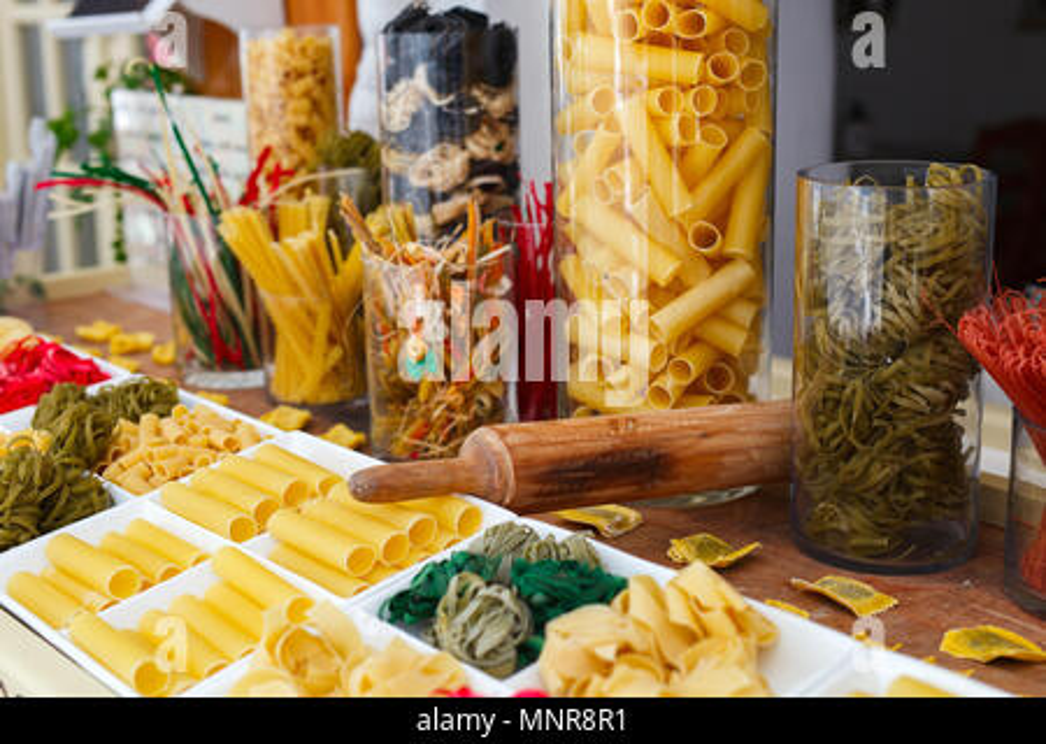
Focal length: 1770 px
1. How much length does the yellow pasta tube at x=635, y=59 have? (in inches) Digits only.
4
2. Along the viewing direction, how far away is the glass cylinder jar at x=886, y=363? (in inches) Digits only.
43
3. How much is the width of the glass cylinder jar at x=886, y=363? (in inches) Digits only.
4
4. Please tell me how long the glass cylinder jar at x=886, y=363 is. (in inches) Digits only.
10
